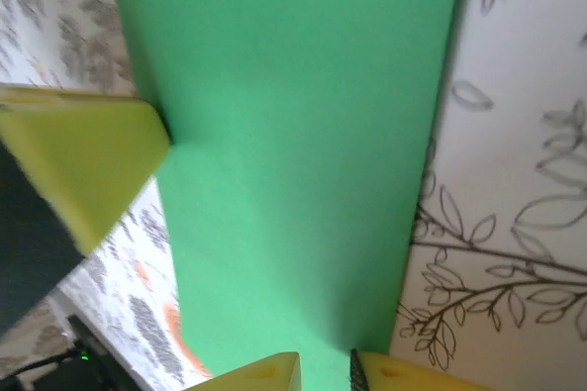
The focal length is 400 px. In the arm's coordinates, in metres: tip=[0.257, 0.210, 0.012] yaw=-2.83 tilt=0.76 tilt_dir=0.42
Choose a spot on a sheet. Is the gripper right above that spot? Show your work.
Sheet: at (294, 158)
Going straight down, the gripper lands at: (345, 355)
Offset right in the picture ≈ -0.013 m
Offset up in the picture ≈ 0.049 m
Picture right, in the arm's axes = (cos(yaw), sin(yaw)) = (cos(-2.83), sin(-2.83)) = (-0.952, -0.307)
Picture up, in the arm's axes = (-sin(yaw), cos(yaw)) = (0.307, -0.952)
Move = offset right × picture right + offset up × picture up = -0.013 × (-0.952, -0.307) + 0.049 × (0.307, -0.952) = (0.027, -0.043) m
Goal = tip + move = (0.257, 0.210) + (0.027, -0.043) = (0.284, 0.167) m
Length of the move = √(0.027² + (-0.043)²) = 0.051 m
Lined up (within 0.02 m)? 0.051 ≥ 0.02, so no
